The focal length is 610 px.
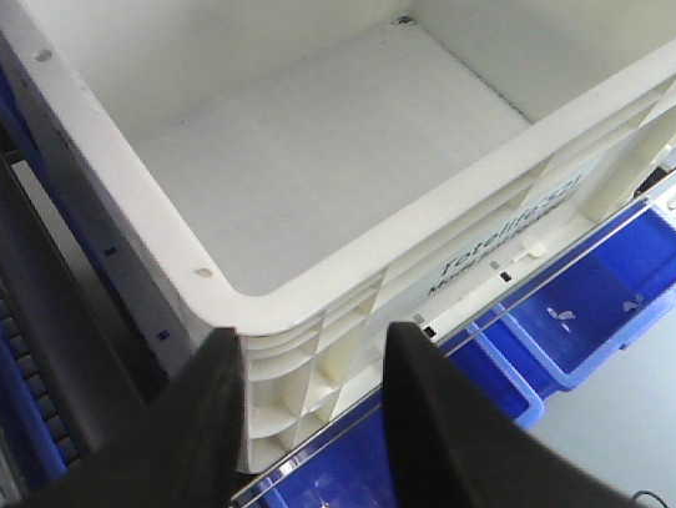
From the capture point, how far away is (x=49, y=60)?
236 millimetres

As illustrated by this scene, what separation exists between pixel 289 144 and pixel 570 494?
448 millimetres

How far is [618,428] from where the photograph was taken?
1.111m

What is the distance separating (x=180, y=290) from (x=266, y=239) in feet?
0.865

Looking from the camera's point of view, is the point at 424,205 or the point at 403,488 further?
the point at 424,205

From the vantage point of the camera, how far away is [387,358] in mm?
115

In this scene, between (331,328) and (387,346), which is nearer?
(387,346)

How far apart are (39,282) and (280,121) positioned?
0.228 m

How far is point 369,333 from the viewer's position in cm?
30.9

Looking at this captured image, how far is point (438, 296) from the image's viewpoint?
1.209 ft

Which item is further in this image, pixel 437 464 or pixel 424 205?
pixel 424 205

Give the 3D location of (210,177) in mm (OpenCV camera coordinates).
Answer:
(-100, -59, 473)

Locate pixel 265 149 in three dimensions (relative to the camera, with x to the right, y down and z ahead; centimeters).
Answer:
(-5.9, -8.5, 49.2)

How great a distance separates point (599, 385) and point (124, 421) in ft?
3.276

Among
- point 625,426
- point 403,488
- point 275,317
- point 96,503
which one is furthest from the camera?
point 625,426

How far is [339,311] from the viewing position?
218mm

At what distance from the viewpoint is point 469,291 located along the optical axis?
42.4 cm

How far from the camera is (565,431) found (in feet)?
3.684

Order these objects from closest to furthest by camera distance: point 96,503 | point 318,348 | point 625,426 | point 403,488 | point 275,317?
point 96,503 → point 403,488 → point 275,317 → point 318,348 → point 625,426

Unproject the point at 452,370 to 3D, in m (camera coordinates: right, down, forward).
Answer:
(0.018, 0.018, 0.100)

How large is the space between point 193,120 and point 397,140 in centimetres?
17.0

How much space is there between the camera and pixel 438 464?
0.273 feet
